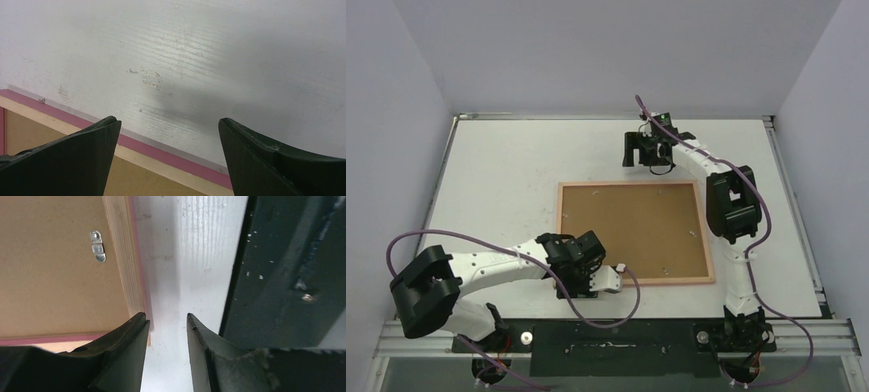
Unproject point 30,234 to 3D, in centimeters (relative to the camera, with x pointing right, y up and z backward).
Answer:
(-10.2, 4.5, -12.6)

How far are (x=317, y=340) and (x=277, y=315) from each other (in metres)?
0.08

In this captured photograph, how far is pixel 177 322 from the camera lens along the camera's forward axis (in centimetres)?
19.5

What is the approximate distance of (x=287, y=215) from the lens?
5.25 inches

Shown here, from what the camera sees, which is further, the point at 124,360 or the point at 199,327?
the point at 199,327

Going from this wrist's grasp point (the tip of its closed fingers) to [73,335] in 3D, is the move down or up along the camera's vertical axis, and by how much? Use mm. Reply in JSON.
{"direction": "down", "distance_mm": 26}

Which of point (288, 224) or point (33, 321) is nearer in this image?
point (288, 224)

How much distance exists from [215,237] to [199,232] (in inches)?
0.56

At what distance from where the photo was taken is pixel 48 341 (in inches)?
7.46

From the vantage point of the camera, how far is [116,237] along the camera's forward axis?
12.0cm

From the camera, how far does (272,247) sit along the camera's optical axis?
0.15 meters

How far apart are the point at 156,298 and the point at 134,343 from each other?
77mm

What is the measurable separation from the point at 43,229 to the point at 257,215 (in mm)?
158

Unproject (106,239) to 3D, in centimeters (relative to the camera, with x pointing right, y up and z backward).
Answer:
(-4.8, 4.2, -13.0)

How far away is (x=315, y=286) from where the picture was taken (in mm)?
173

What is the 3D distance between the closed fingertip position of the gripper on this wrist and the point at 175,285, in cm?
3.3

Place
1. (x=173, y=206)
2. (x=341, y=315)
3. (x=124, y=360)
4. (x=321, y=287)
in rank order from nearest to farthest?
1. (x=124, y=360)
2. (x=173, y=206)
3. (x=321, y=287)
4. (x=341, y=315)

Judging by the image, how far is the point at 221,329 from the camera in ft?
0.67

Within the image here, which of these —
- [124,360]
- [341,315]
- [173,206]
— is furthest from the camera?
[341,315]

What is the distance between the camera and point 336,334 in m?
0.22

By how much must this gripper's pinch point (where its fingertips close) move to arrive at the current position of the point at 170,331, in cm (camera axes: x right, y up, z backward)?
(0.3, -2.3, -5.3)

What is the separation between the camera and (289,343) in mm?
223

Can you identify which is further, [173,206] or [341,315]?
[341,315]

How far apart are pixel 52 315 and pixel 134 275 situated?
100mm

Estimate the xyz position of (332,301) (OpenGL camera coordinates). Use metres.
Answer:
(0.170, -0.005, -0.184)

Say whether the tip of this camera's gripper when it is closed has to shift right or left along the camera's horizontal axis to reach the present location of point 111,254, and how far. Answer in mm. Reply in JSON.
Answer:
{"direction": "left", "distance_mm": 42}

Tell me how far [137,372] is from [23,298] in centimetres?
13.1
